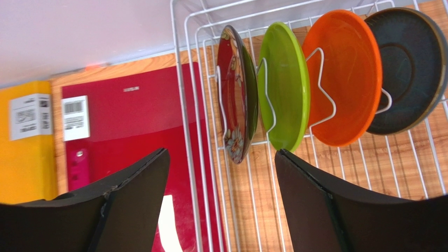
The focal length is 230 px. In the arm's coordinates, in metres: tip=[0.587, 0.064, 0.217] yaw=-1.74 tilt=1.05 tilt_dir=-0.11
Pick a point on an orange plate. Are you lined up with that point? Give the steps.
Orange plate: at (340, 33)
Where the gripper would land if it went straight down: (237, 157)
Gap right in the image ~ 0.117 m
Gap up in the image ~ 0.125 m
Image right, in the arm's axes = (cos(yaw), sin(yaw)) = (cos(-1.74), sin(-1.74)) = (-0.168, -0.986)
Image up, in the arm's axes = (-sin(yaw), cos(yaw)) = (0.986, -0.168)
Move = gap right * image right + gap up * image up = 0.117 * (-0.168, -0.986) + 0.125 * (0.986, -0.168) = (0.104, -0.136) m
Goal = tip + move = (0.587, 0.064) + (0.104, -0.136) = (0.691, -0.072) m
Length of the move = sqrt(0.104**2 + (-0.136)**2) = 0.171 m
Lined up (within 0.02 m)? 0.171 >= 0.02, so no
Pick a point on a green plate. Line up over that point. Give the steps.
Green plate: at (288, 78)
Where the gripper would land if it went straight down: (237, 157)
Gap right in the image ~ 0.059 m
Gap up in the image ~ 0.073 m
Image right, in the arm's axes = (cos(yaw), sin(yaw)) = (cos(-1.74), sin(-1.74)) = (-0.168, -0.986)
Image up, in the arm's axes = (-sin(yaw), cos(yaw)) = (0.986, -0.168)
Move = gap right * image right + gap up * image up = 0.059 * (-0.168, -0.986) + 0.073 * (0.986, -0.168) = (0.062, -0.070) m
Goal = tip + move = (0.587, 0.064) + (0.062, -0.070) = (0.649, -0.006) m
Length of the move = sqrt(0.062**2 + (-0.070)**2) = 0.094 m
Already lined up (within 0.02 m)? 0.094 >= 0.02, so no
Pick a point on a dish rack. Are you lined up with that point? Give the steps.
Dish rack: at (394, 163)
Where the gripper would land if it went straight down: (237, 157)
Gap right in the image ~ 0.217 m
Gap up in the image ~ -0.012 m
Image right, in the arm's axes = (cos(yaw), sin(yaw)) = (cos(-1.74), sin(-1.74)) = (-0.168, -0.986)
Image up, in the arm's axes = (-sin(yaw), cos(yaw)) = (0.986, -0.168)
Move = gap right * image right + gap up * image up = 0.217 * (-0.168, -0.986) + (-0.012) * (0.986, -0.168) = (-0.048, -0.212) m
Goal = tip + move = (0.587, 0.064) + (-0.048, -0.212) = (0.539, -0.148) m
Length of the move = sqrt((-0.048)**2 + (-0.212)**2) = 0.217 m
Lined up (within 0.02 m)? 0.217 >= 0.02, so no
